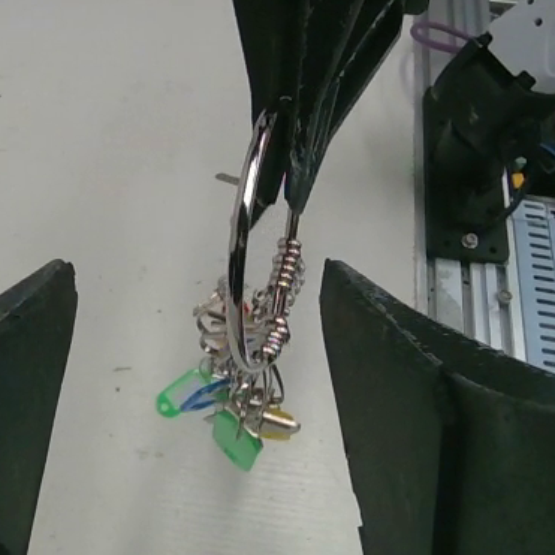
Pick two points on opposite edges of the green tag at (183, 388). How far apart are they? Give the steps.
Physical size ≈ 4.5 cm
Edges: (159, 414), (200, 372)
Apparent size = √((200 − 159)² + (414 − 372)²) = 59 px
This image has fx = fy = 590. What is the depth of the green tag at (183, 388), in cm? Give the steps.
Depth = focal length × physical size ÷ apparent size = 590 × 4.5 ÷ 59 = 45.0 cm
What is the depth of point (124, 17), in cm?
69.6
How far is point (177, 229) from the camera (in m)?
0.54
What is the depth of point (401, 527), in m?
0.09
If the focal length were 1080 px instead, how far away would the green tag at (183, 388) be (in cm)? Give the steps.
Depth = focal length × physical size ÷ apparent size = 1080 × 4.5 ÷ 59 = 82.4 cm
